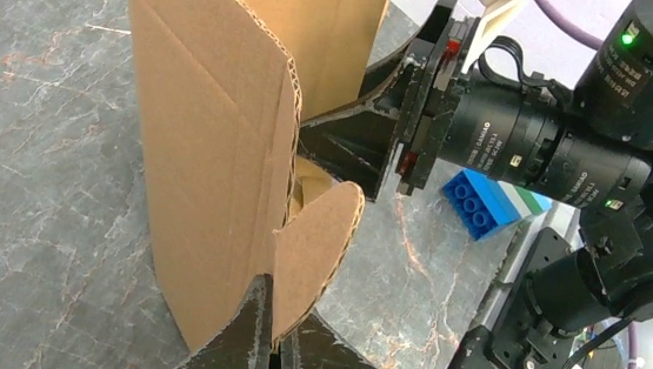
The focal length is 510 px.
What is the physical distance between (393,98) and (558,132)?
89 mm

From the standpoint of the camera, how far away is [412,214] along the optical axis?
48.1cm

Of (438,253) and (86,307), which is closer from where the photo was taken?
(86,307)

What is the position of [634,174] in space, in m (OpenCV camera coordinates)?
(0.160, -0.005, 0.279)

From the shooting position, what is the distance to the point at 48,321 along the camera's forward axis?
0.28 metres

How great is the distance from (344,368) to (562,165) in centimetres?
24.2

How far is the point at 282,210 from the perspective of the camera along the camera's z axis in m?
0.13

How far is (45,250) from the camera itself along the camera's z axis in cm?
30.1

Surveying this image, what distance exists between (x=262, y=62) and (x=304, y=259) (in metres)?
0.06

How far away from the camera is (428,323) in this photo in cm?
41.6

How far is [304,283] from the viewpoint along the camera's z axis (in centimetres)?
10.1

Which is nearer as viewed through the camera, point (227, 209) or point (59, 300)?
point (227, 209)

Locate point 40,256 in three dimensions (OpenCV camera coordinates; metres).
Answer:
(-0.177, 0.044, 0.297)

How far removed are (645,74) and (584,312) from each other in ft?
0.88

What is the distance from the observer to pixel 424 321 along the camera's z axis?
415 millimetres

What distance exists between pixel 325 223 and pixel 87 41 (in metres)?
0.39

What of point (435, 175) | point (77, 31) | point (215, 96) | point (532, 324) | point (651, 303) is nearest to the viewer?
point (215, 96)

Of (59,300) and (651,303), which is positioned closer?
(59,300)

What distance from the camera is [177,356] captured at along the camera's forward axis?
30.3 cm

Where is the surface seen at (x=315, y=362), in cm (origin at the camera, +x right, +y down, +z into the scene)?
(-0.2, 2.9, 8.2)

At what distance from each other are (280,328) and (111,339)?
0.769 feet

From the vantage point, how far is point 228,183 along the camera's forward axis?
168 mm

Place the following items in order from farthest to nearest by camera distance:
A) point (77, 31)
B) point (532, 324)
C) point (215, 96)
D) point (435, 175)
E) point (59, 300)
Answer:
point (435, 175) > point (532, 324) > point (77, 31) > point (59, 300) > point (215, 96)
